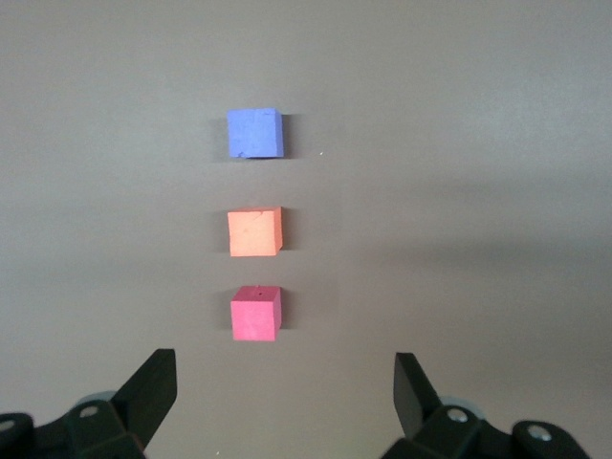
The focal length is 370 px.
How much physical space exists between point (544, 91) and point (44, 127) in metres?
0.70

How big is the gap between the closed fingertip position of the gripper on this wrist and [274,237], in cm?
33.2

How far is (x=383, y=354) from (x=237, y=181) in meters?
0.34

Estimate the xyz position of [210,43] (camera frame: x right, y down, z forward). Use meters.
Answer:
(-0.133, -0.258, 0.499)

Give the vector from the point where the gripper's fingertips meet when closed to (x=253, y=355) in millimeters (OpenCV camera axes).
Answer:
(-78, 132, 425)

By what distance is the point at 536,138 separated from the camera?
0.49m

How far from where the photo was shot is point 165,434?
63.5 centimetres

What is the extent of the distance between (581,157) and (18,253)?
33.25 inches

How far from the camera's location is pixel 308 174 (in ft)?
1.72

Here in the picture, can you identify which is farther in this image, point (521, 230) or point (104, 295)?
point (104, 295)

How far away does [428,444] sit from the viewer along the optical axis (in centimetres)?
8.9

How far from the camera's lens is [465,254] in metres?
0.53

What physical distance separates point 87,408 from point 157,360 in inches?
1.23

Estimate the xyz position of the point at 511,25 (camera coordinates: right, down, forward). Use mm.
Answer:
(257, -265, 466)

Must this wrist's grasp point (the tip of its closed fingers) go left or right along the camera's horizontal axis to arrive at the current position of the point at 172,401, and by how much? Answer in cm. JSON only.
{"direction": "left", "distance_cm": 4.6}

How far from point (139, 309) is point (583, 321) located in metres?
0.68

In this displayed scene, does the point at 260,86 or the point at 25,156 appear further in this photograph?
the point at 25,156

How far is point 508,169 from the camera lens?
502 millimetres

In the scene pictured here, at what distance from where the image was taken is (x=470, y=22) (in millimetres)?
469

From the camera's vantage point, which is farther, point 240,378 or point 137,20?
point 240,378

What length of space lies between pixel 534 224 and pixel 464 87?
0.697 ft

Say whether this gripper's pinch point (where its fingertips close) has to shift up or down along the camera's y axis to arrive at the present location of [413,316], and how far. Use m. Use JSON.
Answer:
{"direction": "down", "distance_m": 0.063}

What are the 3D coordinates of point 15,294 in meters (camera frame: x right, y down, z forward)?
(-0.480, 0.099, 0.601)

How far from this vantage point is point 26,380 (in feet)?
2.08

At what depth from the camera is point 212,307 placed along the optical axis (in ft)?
1.90
